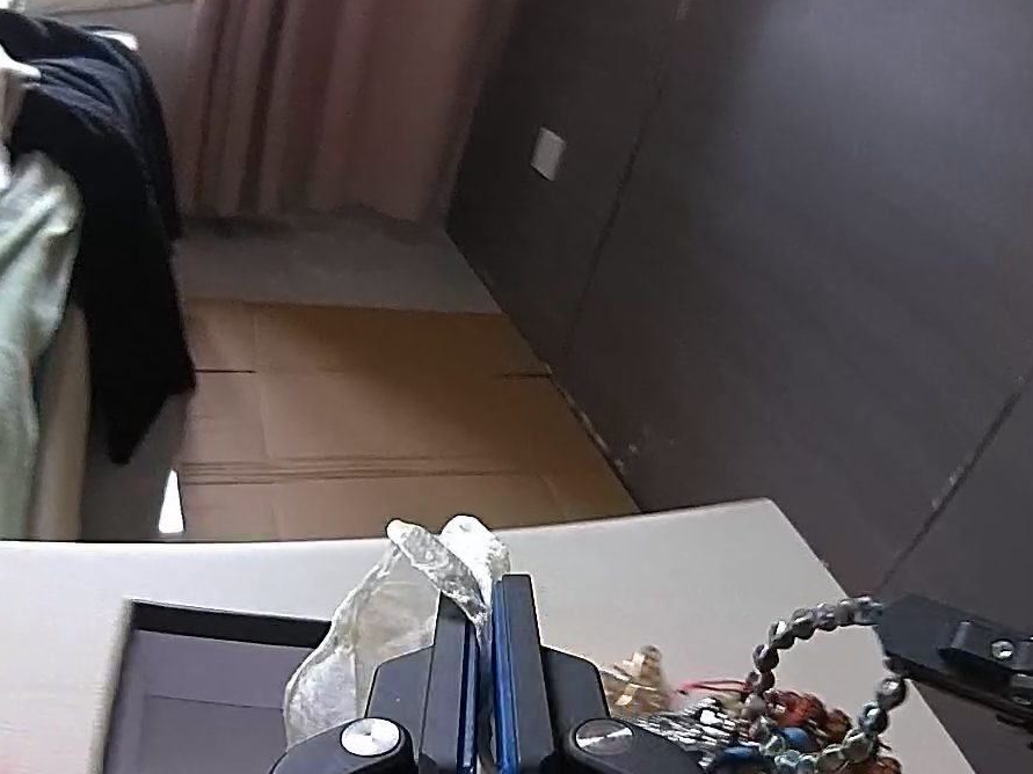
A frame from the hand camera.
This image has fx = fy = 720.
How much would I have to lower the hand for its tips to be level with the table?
roughly 13.9 cm
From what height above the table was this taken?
roughly 24.1 cm
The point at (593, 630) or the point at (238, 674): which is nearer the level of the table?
the point at (593, 630)
